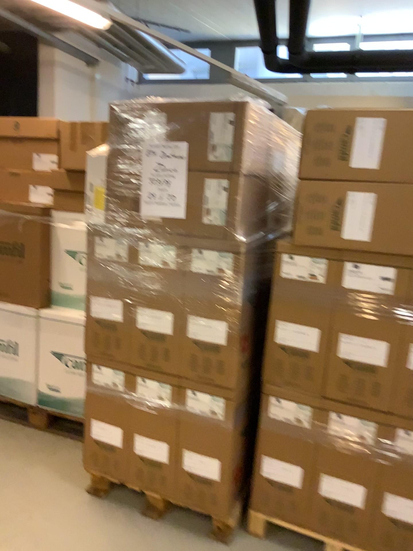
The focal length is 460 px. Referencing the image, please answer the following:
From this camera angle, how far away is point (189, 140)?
180cm

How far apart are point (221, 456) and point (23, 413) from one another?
1541mm

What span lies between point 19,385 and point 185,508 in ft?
4.43

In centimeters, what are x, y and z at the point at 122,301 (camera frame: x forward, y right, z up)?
(204, -37, -14)

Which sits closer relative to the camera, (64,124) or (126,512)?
(126,512)

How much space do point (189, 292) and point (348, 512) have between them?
114cm

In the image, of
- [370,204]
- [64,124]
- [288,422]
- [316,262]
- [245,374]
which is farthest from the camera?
[64,124]

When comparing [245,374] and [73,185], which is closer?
[245,374]

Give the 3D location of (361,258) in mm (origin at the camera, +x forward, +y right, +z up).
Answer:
(1739, 592, 42)

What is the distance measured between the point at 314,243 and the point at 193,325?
23.5 inches

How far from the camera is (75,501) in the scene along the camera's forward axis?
7.33 feet

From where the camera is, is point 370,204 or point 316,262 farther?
point 316,262

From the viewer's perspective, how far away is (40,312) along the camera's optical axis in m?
2.75

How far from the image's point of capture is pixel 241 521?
86.5 inches

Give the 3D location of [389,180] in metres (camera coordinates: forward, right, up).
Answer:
(1.66, 0.67, 0.32)

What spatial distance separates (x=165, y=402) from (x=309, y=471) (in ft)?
2.26

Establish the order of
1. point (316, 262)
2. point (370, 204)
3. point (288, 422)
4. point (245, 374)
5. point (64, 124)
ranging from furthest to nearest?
point (64, 124)
point (245, 374)
point (288, 422)
point (316, 262)
point (370, 204)

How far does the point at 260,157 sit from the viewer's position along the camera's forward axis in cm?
200

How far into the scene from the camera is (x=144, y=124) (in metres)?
1.86

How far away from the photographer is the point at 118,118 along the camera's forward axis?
1.91 metres

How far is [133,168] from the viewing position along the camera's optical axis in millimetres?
1911

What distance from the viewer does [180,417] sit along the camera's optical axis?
203 cm

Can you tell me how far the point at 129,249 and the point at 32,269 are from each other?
42.3 inches
